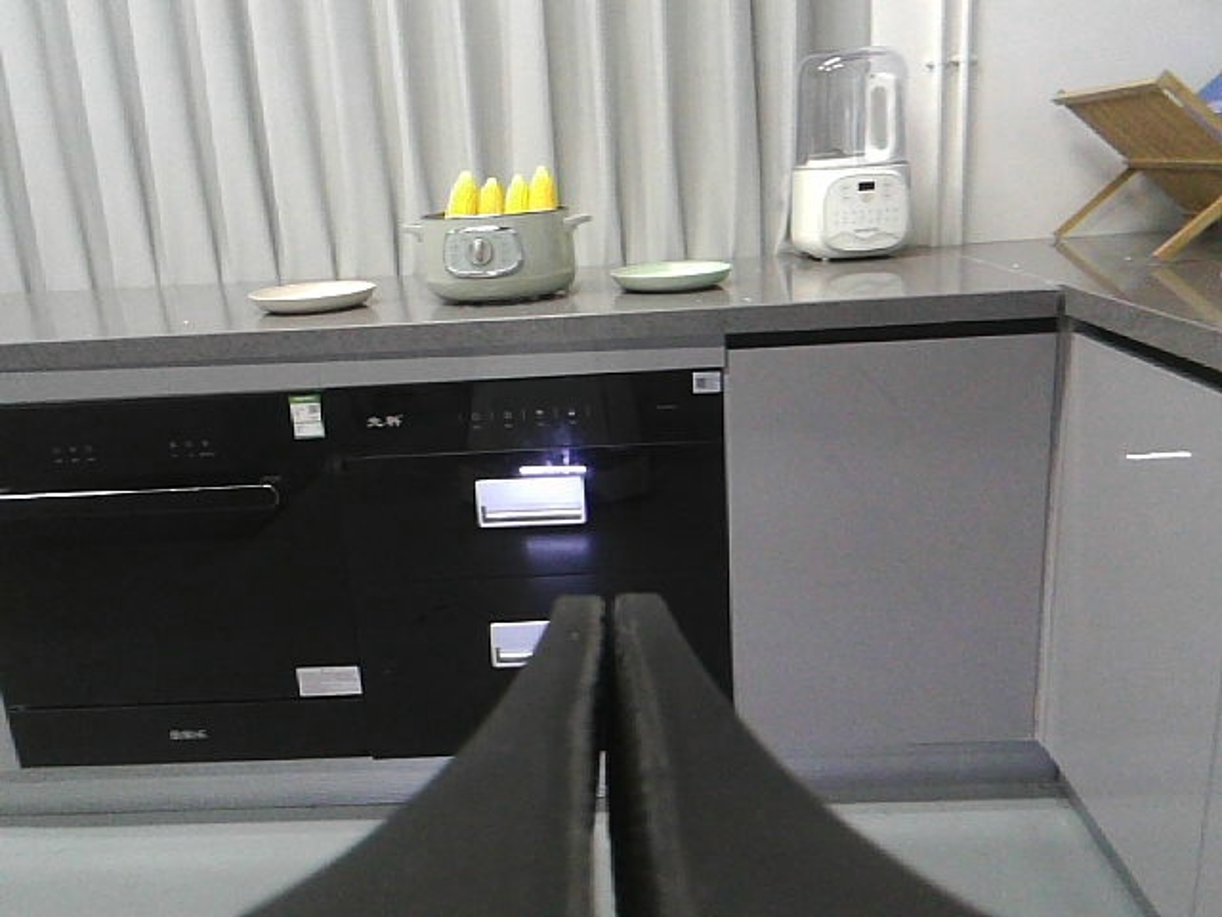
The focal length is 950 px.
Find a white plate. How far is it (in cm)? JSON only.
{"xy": [329, 295], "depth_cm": 149.4}
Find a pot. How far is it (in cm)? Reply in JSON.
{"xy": [506, 256], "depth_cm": 141.8}
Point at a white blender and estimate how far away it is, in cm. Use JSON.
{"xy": [850, 170], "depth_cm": 168.2}
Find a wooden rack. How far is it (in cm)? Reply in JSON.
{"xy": [1156, 123], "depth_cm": 153.4}
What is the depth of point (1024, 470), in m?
1.38
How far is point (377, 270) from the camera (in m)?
1.97
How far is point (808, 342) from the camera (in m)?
1.34
